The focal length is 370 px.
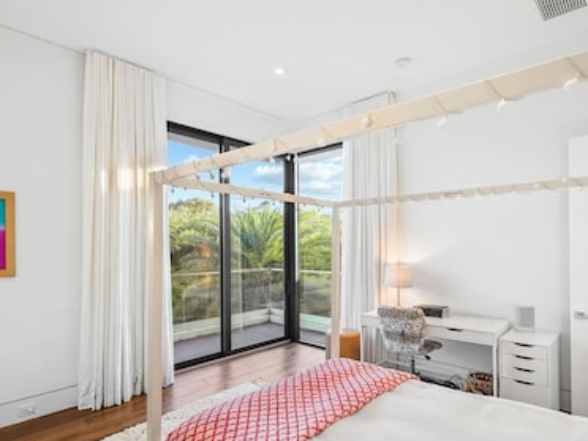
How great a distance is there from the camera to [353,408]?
161 centimetres

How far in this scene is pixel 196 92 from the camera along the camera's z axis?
4.11 meters

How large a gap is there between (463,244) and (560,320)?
1008 millimetres

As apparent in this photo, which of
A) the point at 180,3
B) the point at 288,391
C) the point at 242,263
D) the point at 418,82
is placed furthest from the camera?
the point at 242,263

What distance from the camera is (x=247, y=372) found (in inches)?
150

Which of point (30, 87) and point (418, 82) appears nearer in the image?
point (30, 87)

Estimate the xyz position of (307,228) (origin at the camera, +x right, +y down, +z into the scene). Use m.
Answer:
(0.18, 0.14, 5.12)

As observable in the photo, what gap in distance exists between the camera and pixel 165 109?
3763 mm

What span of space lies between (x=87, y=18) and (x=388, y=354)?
3.95 meters

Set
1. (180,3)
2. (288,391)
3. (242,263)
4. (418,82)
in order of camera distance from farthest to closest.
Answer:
(242,263)
(418,82)
(180,3)
(288,391)

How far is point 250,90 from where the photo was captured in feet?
13.5

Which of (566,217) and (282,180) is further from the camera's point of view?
(282,180)

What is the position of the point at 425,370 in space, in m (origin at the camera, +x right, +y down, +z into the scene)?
(1.38, 1.59, 3.75)

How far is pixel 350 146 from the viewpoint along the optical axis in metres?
4.36

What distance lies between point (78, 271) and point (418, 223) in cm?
331

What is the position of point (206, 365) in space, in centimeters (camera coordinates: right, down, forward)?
(-99, 165, 400)

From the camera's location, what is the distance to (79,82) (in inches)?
128

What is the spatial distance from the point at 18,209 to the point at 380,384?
2.91 metres

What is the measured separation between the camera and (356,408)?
1.62 meters

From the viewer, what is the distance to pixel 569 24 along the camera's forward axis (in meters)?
2.97

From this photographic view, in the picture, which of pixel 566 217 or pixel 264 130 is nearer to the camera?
pixel 566 217

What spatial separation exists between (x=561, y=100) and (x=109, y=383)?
451cm

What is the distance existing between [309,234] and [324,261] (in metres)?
0.44
